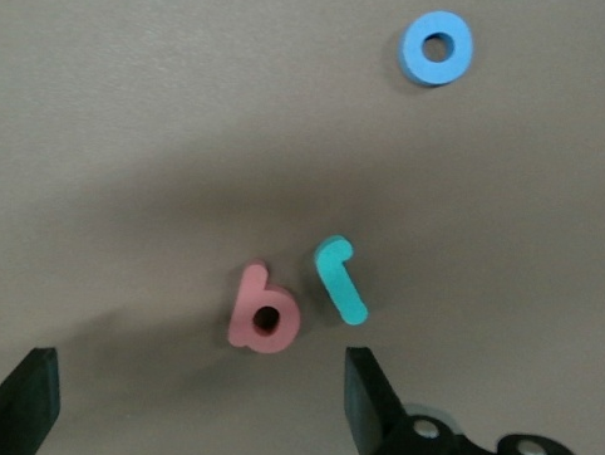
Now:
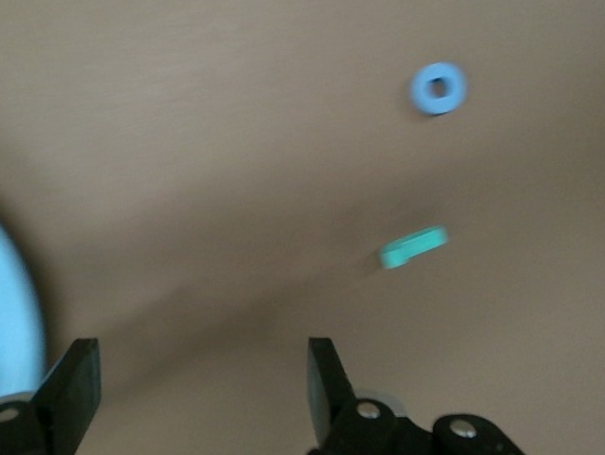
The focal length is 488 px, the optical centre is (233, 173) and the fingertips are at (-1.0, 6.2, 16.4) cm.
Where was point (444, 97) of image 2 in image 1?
[444, 62]
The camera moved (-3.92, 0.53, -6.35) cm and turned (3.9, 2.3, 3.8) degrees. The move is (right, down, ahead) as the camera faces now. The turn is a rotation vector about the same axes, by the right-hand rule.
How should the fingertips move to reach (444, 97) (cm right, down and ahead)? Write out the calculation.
Same point in image 1: (444, 62)
Lens distortion: small
Without the rotation = (444, 62) rotated by (-3.9, -2.3, -3.8) degrees = (412, 85)
Parallax in x = 412 − 444 = -32 px
Pixels from centre = 412 − 233 = 179 px
Depth = (focal length × move right − pixels from centre × move ahead) / parallax = (488 × (-3.92) − 179 × (-6.35)) / (-32) = (-1912.96 − (-1136.65)) / (-32) = -776.31 / (-32) = 24.3 cm
Right of the camera = (x − centre x) × depth / focal length = (444 − 233) × 24.3 / 488 = 10.5 cm
Down from the camera = (y − centre y) × depth / focal length = (97 − 173) × 24.3 / 488 = -3.8 cm
Offset = (right, down, depth) − fingertips = (10.5, -3.8, 24.3) − (-1.0, 6.2, 16.4) = (11.5, -10.0, 7.9) cm
If I closed now, would that point be between the fingertips? no
